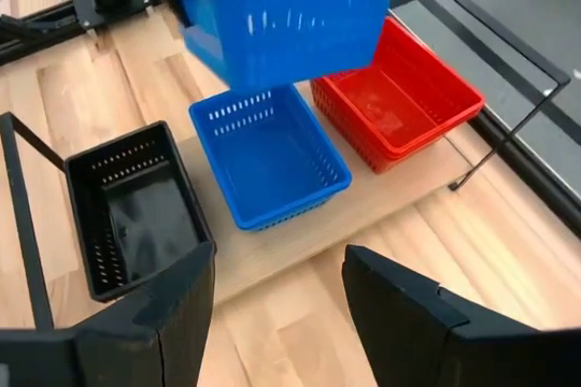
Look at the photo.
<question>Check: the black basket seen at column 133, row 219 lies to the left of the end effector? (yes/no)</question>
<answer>Yes</answer>
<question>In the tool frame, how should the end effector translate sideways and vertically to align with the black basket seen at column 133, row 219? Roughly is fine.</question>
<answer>Left: 14cm; down: 10cm</answer>
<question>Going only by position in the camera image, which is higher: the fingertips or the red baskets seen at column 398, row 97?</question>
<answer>The red baskets seen at column 398, row 97</answer>
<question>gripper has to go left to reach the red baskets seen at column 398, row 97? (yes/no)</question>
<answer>No</answer>
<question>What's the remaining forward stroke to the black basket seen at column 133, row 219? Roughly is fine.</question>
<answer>26cm</answer>
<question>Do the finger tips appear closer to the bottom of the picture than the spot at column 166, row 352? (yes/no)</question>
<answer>No</answer>
